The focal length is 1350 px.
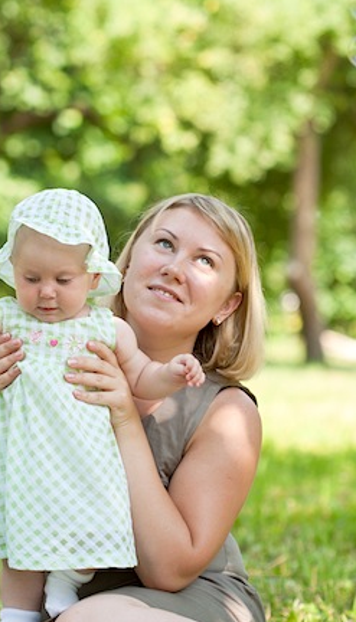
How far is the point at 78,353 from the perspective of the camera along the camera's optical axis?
2.57 metres

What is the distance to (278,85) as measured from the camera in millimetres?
16032

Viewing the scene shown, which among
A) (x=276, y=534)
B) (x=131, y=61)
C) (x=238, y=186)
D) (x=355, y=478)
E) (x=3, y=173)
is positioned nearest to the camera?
(x=276, y=534)

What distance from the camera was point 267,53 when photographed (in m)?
15.4

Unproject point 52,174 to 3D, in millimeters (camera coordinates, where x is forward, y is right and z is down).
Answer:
(22973, -2144, -2329)

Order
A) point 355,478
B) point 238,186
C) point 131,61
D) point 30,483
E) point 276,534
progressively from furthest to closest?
point 238,186
point 131,61
point 355,478
point 276,534
point 30,483

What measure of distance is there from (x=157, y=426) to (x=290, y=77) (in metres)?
13.9

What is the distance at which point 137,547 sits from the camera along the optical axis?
2.56m

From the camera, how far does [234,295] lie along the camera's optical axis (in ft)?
9.47

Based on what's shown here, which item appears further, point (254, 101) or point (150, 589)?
point (254, 101)

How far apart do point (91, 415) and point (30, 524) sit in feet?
0.76

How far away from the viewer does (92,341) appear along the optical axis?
2575 millimetres

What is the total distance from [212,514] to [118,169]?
2178 cm

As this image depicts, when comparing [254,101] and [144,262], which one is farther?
[254,101]

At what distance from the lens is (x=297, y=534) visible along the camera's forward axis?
5091mm

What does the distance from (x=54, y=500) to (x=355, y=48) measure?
3.19 metres

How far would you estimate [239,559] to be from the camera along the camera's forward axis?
9.57ft

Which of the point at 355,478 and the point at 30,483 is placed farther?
the point at 355,478

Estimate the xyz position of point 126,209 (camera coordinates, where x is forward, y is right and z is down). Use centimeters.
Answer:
(2338, -90, -177)

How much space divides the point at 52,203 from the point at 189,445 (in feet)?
1.88

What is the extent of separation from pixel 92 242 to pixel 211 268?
1.18 ft

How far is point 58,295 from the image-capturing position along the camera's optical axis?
2552mm

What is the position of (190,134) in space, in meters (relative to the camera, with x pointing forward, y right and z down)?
(15.61, 0.15, -2.05)
